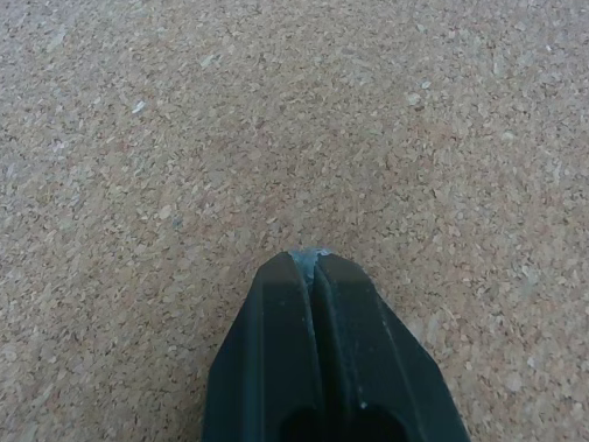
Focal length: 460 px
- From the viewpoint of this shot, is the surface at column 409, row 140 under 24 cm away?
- Yes.
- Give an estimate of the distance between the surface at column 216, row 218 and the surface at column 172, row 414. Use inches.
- Roughly 1.8 in.
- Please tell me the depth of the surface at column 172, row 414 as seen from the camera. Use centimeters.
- About 9.1 cm from the camera.
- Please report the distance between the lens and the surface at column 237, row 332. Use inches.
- It's 2.9 in away.
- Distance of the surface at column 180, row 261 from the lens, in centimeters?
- Its depth is about 10.7 cm.
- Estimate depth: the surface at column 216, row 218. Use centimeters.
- Its depth is about 11.3 cm.
